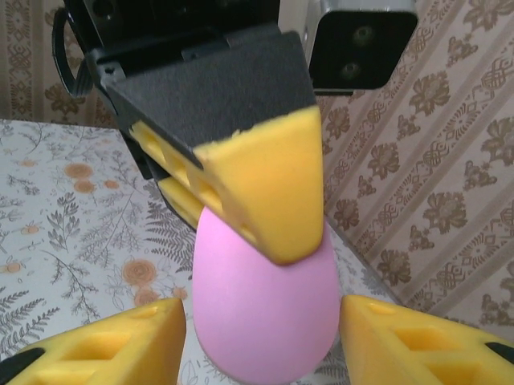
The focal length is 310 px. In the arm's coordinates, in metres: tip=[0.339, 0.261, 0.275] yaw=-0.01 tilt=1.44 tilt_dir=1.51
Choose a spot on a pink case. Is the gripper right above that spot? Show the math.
Pink case: pixel (267, 317)
Spot straight below the gripper: (263, 311)
Gap right in the picture ≈ -0.001 m
Gap up in the picture ≈ -0.005 m
Picture right, in the arm's axes = (cos(yaw), sin(yaw)) = (cos(-0.01), sin(-0.01)) = (1.000, -0.010)
Picture up, in the arm's axes = (-sin(yaw), cos(yaw)) = (0.010, 1.000)
Move = gap right × picture right + gap up × picture up = -0.001 × (1.000, -0.010) + (-0.005) × (0.010, 1.000) = (-0.001, -0.005) m
New position = tip + move = (0.339, 0.261) + (-0.001, -0.005) = (0.338, 0.256) m
Length of the move = √((-0.001)² + (-0.005)²) = 0.005 m
Lined up (within 0.02 m)? 0.005 < 0.02, so yes
